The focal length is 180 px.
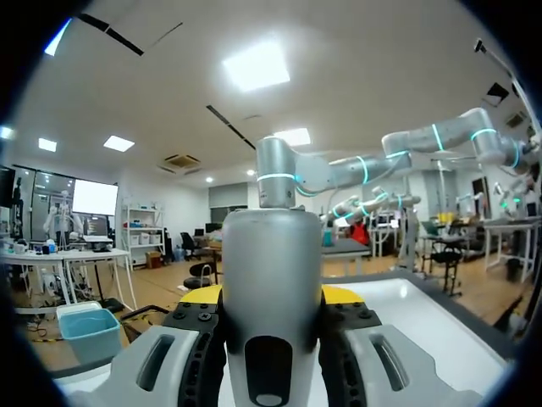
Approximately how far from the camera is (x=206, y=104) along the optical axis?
204.1 cm

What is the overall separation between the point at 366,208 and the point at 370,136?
243.0cm

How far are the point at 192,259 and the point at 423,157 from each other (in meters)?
7.172

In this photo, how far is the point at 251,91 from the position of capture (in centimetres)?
192.8

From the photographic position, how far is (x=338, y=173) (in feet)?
1.766

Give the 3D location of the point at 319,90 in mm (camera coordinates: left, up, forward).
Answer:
(-577, 1552, 1905)

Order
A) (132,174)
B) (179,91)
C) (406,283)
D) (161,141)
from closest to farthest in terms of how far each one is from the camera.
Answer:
1. (406,283)
2. (179,91)
3. (161,141)
4. (132,174)

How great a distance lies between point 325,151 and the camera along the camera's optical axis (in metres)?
3.776

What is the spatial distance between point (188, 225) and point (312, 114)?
488.5 cm

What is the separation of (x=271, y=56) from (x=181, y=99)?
132.2cm

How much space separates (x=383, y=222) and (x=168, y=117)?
539.2 centimetres

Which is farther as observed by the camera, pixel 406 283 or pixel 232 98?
pixel 232 98

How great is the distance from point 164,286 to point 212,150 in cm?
280.7

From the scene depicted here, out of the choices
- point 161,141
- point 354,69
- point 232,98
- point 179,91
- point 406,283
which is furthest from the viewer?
point 161,141

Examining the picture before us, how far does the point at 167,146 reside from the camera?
2.979 metres

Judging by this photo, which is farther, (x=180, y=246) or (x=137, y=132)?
(x=180, y=246)

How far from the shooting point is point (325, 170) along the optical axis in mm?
457

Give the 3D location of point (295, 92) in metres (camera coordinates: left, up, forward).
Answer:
(-0.271, 1.531, 1.979)

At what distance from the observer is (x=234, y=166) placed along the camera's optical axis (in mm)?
4481

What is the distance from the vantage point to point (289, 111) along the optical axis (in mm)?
2395

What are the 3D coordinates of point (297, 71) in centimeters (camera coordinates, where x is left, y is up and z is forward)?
(-25.6, 158.0, 159.5)

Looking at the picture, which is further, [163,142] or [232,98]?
[163,142]

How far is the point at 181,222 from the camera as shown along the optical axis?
16.794ft
